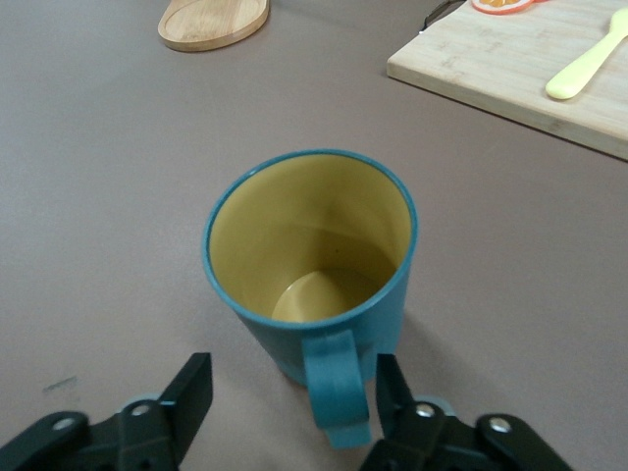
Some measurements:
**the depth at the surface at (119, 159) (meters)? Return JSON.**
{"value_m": 0.338}

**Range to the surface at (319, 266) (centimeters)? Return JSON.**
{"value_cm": 23.2}

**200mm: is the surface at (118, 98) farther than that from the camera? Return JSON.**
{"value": true}

